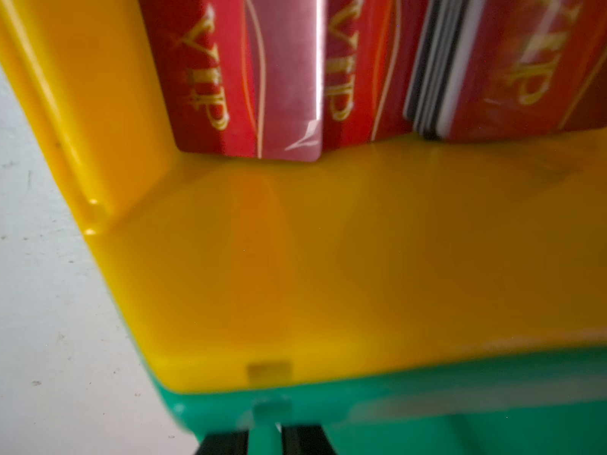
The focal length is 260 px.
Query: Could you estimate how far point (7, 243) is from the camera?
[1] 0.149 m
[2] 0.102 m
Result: [2]
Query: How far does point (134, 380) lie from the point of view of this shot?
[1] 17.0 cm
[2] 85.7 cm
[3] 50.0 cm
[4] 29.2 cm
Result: [1]
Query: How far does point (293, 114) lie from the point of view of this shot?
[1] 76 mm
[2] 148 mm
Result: [1]
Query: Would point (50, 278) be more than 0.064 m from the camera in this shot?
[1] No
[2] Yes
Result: [2]
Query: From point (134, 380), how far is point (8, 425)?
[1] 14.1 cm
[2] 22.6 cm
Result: [1]
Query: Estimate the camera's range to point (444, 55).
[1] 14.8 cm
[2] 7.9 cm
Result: [2]
